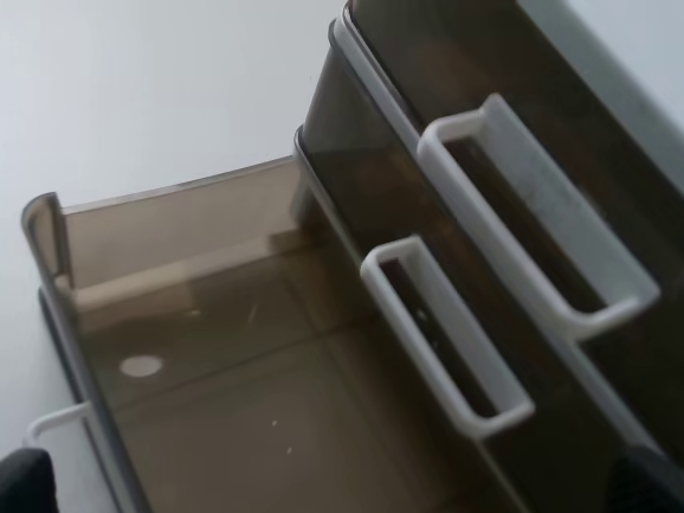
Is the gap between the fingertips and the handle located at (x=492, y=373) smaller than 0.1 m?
No.
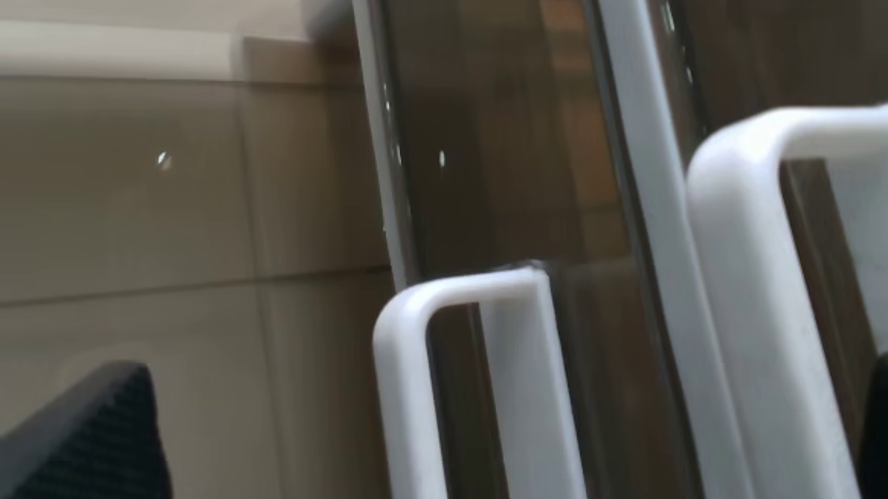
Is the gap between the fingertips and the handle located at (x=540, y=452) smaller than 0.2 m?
Yes.
